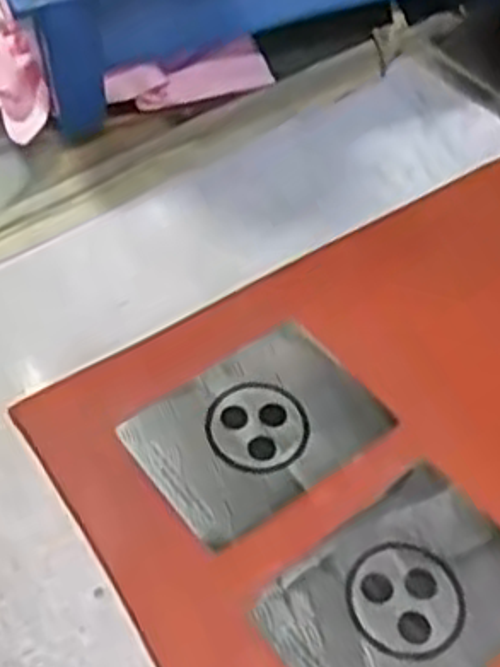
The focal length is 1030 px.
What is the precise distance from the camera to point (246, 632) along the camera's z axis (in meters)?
0.35

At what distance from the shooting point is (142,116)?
1.711 ft

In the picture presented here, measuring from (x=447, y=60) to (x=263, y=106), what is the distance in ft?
0.35

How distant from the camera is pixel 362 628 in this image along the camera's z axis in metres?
0.35

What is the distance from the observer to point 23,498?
1.245 feet

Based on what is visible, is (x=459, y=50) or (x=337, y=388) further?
(x=459, y=50)

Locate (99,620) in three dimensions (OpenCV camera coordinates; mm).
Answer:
(-50, 93, 357)

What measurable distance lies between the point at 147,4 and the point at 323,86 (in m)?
0.11

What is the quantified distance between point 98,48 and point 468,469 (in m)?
0.25

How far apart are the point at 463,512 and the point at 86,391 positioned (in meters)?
0.15

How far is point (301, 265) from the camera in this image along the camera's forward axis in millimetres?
452

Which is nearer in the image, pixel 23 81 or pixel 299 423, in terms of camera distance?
pixel 299 423

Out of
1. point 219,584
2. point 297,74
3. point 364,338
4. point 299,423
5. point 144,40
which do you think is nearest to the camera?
point 219,584

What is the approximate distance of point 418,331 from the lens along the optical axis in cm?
43.8

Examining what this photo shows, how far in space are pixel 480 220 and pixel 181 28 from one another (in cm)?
17.0

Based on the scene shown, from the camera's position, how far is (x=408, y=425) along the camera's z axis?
1.323 feet

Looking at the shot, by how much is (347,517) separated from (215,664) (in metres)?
0.07

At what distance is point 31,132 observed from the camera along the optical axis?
514 mm

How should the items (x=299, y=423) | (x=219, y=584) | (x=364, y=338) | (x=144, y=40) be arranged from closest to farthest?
(x=219, y=584)
(x=299, y=423)
(x=364, y=338)
(x=144, y=40)

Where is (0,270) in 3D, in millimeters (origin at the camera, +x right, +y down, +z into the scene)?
(-109, -28, 450)

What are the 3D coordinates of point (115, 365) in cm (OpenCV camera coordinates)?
(-5.4, 1.2, 41.8)

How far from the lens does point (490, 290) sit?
0.46 meters
